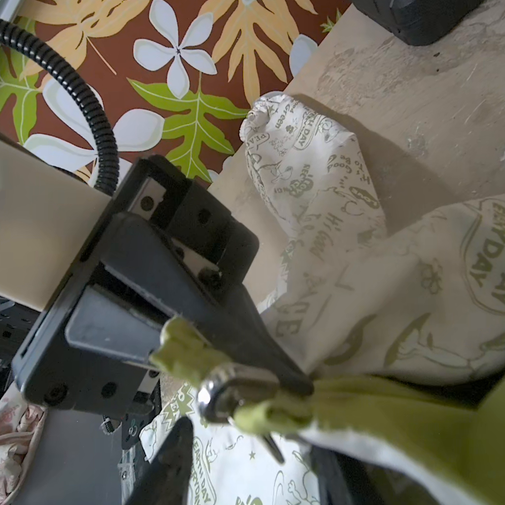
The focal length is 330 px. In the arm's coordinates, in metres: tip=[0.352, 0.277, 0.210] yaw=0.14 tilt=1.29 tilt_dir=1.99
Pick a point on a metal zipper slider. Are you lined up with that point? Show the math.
Metal zipper slider: pixel (228, 392)
Where the gripper would land, going straight down: (464, 499)
Error right in the picture: about 0.015 m (measured in the arm's xy plane; from this camera angle, the point appears left of the landing spot)
Error up in the picture: about 0.001 m
Picture right, in the arm's axes = (cos(yaw), sin(yaw)) = (cos(0.14), sin(0.14)) = (0.990, 0.140)
Picture up, in the arm's axes = (-sin(yaw), cos(yaw)) = (-0.140, 0.990)
Move = error right * picture right + error up * picture up = 0.015 * (0.990, 0.140) + 0.001 * (-0.140, 0.990) = (0.015, 0.003) m
Goal = tip + move = (0.352, 0.277) + (0.015, 0.003) = (0.367, 0.280) m
Distance to move = sqrt(0.015^2 + 0.003^2) = 0.015 m
Lined up (within 0.02 m)? 0.015 < 0.02, so yes
